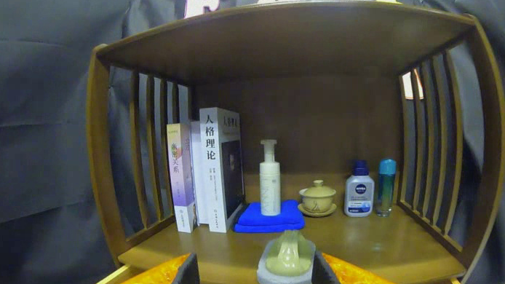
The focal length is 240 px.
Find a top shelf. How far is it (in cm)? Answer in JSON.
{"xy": [289, 33], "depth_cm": 30.9}
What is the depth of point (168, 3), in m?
0.732
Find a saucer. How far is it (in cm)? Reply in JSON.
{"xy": [319, 214], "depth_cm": 48.5}
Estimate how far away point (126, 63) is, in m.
0.353
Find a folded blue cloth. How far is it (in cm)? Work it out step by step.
Location: (268, 219)
Edge pixels: (237, 219), (302, 214)
Apparent span = √((302 - 237)² + (219 - 214)²) = 65 px
Actual span ≈ 12.7 cm
Distance = focal length · actual span / apparent span = 240 · 12.7 / 65 = 46.9 cm
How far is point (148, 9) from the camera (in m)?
0.754
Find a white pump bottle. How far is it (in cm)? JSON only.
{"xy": [269, 179], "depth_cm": 49.5}
